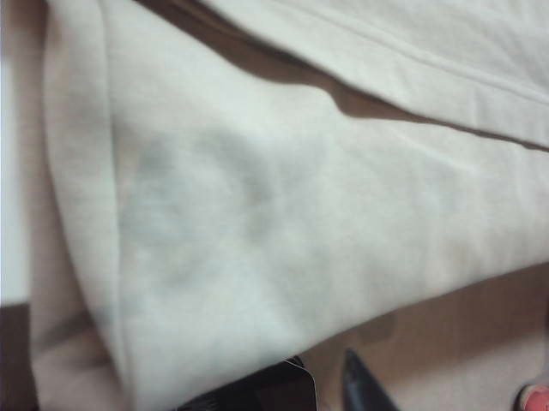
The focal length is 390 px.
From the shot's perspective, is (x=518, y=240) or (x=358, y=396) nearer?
(x=358, y=396)

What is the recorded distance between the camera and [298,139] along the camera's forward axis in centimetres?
11.8

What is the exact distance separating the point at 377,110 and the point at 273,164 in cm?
4.9

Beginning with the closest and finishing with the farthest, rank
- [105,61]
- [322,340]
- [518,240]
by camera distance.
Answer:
[105,61] < [322,340] < [518,240]

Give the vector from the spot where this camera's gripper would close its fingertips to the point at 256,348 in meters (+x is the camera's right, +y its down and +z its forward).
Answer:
(0.003, 0.000, 0.010)

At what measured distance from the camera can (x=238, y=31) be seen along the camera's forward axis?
0.100 meters

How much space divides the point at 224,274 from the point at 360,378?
0.133 ft

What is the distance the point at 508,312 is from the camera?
1.237m

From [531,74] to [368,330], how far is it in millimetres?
931

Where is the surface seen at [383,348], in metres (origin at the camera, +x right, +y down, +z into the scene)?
(0.268, 0.372, 1.026)

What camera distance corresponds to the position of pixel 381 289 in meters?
0.134

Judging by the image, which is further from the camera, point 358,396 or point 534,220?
point 534,220

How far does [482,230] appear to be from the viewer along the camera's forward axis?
0.517 ft

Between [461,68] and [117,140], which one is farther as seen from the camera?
[461,68]

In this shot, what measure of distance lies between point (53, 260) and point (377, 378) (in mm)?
1054

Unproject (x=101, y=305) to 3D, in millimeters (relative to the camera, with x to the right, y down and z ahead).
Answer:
(-36, 20, 79)

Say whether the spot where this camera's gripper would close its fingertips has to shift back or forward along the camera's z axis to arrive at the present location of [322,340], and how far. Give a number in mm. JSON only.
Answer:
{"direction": "forward", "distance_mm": 28}

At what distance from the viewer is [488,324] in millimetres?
1197

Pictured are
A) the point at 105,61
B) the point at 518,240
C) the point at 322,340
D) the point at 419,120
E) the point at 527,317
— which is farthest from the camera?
the point at 527,317

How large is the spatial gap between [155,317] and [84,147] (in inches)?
1.51

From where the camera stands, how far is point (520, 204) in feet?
0.556

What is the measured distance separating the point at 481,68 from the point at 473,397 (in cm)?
124.8

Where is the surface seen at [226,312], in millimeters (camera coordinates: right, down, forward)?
(-14, 27, 100)

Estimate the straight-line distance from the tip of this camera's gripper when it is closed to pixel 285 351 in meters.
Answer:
0.020

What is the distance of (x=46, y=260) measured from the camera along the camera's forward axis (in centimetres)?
8.7

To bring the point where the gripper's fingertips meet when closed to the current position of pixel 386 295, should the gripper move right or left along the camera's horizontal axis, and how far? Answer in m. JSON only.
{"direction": "right", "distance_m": 0.045}

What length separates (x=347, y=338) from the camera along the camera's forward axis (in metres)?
0.983
